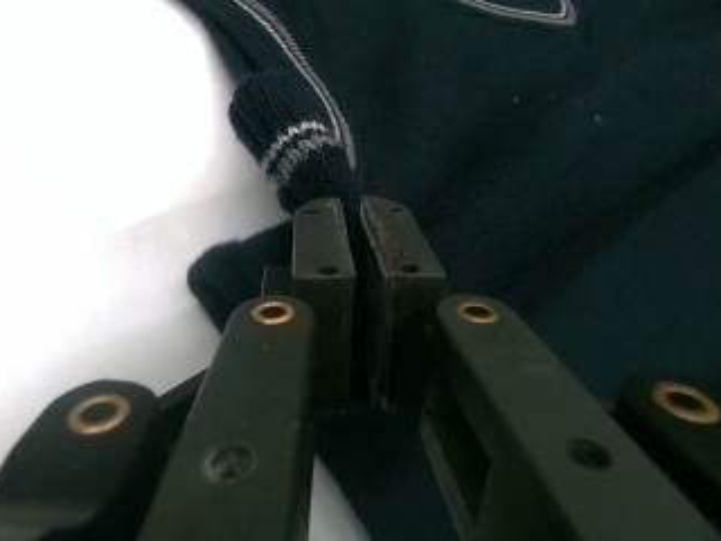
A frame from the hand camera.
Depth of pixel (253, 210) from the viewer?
Looks like 174mm.

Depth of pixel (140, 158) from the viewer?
Looks like 171mm.

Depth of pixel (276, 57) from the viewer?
Looks like 194mm.

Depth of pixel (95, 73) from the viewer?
Looks like 185mm.

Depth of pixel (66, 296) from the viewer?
Looks like 142mm.

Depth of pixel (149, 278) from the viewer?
Looks like 152mm.

